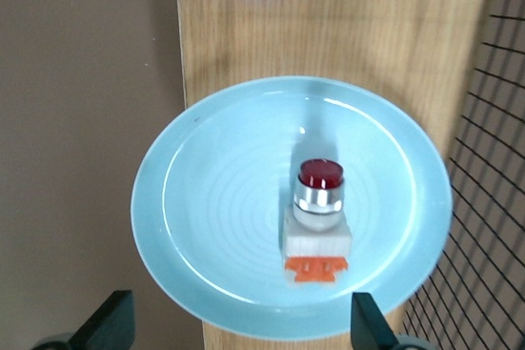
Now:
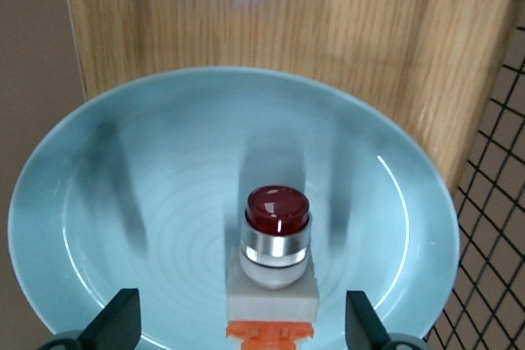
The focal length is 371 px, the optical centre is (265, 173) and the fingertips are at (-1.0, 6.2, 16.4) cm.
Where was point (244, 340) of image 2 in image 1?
[297, 273]
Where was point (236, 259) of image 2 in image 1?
[290, 213]
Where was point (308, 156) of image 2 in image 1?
[341, 137]
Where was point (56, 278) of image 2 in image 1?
[155, 234]
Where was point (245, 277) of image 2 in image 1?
[298, 224]
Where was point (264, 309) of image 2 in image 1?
[312, 247]
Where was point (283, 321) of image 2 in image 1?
[326, 257]
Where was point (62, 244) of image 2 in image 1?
[160, 209]
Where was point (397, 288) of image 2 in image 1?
[407, 239]
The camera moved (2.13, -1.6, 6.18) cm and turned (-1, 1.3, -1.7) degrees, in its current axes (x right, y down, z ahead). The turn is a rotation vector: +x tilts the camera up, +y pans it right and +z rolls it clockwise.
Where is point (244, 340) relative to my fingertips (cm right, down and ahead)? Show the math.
In image 1: (297, 273)
Lens distortion: small
Without the rotation = (297, 273) rotated by (1, -1.3, 1.7) degrees = (286, 267)
Disparity in y = 267 − 340 = -73 px
Pixels from centre = 267 − 173 = 94 px
Depth = (focal length × move down − pixels from centre × move ahead) ÷ disparity = (371 × (-1.6) − 94 × 6.18) ÷ (-73) = (-593.6 − 580.92) ÷ (-73) = -1174.52 ÷ (-73) = 16.1 cm
Right of the camera = (x − centre x) × depth ÷ focal length = (244 − 265) × 16.1 ÷ 371 = -0.9 cm
Down from the camera = (y − centre y) × depth ÷ focal length = (340 − 173) × 16.1 ÷ 371 = 7.2 cm
From the fingertips = (right, down, depth) − fingertips = (-0.9, 7.2, 16.1) − (-1.0, 6.2, 16.4) = (0.1, 1.0, -0.3) cm
If I closed now, would that point be between the fingertips? maybe
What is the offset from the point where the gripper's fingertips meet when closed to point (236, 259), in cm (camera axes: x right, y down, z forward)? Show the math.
In image 1: (290, 213)
Lens distortion: small
Without the rotation = (290, 213) rotated by (1, -1.3, 1.7) degrees = (280, 207)
Disparity in y = 207 − 259 = -52 px
Pixels from centre = 207 − 173 = 34 px
Depth = (focal length × move down − pixels from centre × move ahead) ÷ disparity = (371 × (-1.6) − 34 × 6.18) ÷ (-52) = (-593.6 − 210.12) ÷ (-52) = -803.72 ÷ (-52) = 15.5 cm
Right of the camera = (x − centre x) × depth ÷ focal length = (236 − 265) × 15.5 ÷ 371 = -1.2 cm
Down from the camera = (y − centre y) × depth ÷ focal length = (259 − 173) × 15.5 ÷ 371 = 3.6 cm
From the fingertips = (right, down, depth) − fingertips = (-1.2, 3.6, 15.5) − (-1.0, 6.2, 16.4) = (-0.2, -2.6, -0.9) cm
If I closed now, would that point be between the fingertips? no
